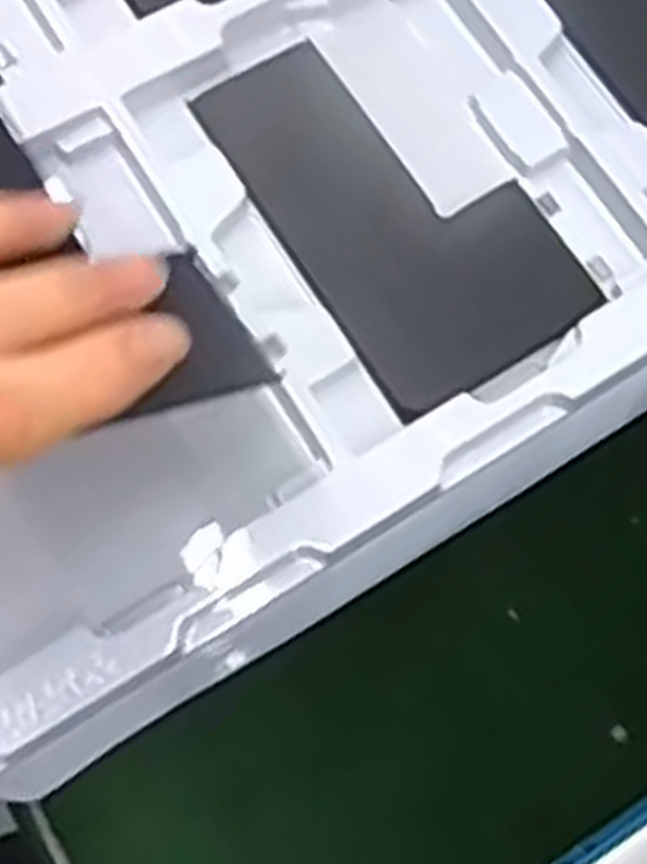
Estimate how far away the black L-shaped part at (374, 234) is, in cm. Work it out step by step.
Edges: (291, 48), (510, 367)
Real size ≈ 10.1 cm
Size in the image = √((510 - 291)² + (367 - 48)²) = 387 px
Focal length ≈ 1280 px
Distance = focal length · real size / size in the image = 1280 · 10.1 / 387 = 33.4 cm
